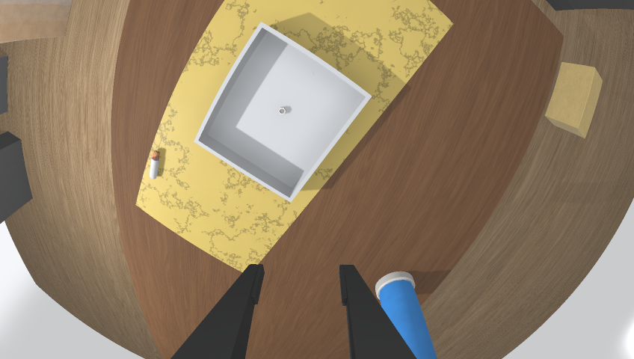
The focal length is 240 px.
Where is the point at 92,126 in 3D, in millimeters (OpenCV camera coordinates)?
(-1376, -327, 1026)

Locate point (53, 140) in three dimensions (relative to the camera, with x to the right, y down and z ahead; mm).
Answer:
(-1978, -289, 1048)

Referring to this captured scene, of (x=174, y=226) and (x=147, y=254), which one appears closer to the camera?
(x=174, y=226)

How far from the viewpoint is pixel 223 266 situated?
1.579 ft

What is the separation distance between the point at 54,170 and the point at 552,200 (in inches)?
153.36

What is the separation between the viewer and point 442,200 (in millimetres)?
408

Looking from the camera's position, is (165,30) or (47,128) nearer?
(165,30)

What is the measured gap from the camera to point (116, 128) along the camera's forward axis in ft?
1.144

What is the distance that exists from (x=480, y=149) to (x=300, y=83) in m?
0.325

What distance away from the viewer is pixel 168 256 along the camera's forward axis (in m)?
0.477

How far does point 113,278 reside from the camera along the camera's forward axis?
1.624 metres

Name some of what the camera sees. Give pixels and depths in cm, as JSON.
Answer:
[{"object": "tray", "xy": [259, 123], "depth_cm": 34.9}, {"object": "plug", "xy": [154, 164], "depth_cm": 36.7}]

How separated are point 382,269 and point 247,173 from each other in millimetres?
337

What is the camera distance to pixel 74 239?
57.19 inches

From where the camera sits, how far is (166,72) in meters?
0.313

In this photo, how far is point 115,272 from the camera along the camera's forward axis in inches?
62.11

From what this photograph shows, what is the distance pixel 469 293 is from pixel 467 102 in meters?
1.946

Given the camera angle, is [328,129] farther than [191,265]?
No
